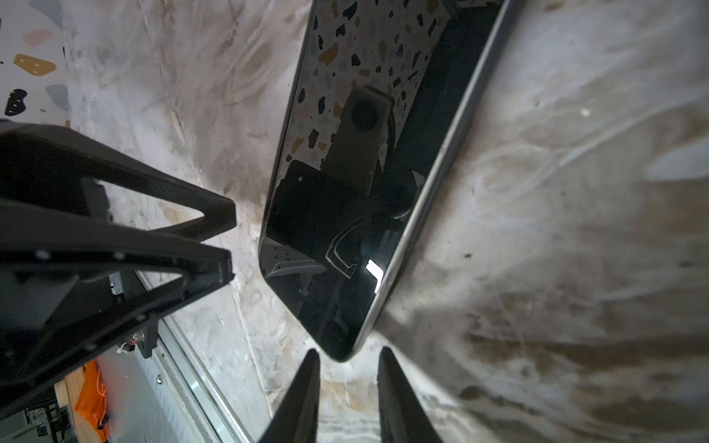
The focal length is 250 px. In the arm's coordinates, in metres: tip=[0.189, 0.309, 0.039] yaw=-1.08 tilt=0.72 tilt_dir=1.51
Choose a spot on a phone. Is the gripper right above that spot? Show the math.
Phone: pixel (395, 67)
Where the gripper would land: (354, 354)
Gap right in the picture ≈ 0.013 m
Gap up in the picture ≈ 0.099 m
Picture right, in the arm's axes = (cos(yaw), sin(yaw)) = (cos(-1.08), sin(-1.08)) = (0.471, -0.882)
Picture up, in the arm's axes = (-sin(yaw), cos(yaw)) = (0.882, 0.471)
Move = gap right · picture right + gap up · picture up = 0.013 · (0.471, -0.882) + 0.099 · (0.882, 0.471) = (0.093, 0.035) m
Goal = tip + move = (0.189, 0.309) + (0.093, 0.035) = (0.282, 0.344) m
Length of the move = √(0.093² + 0.035²) = 0.099 m
Lined up (within 0.02 m)? 0.099 ≥ 0.02, so no
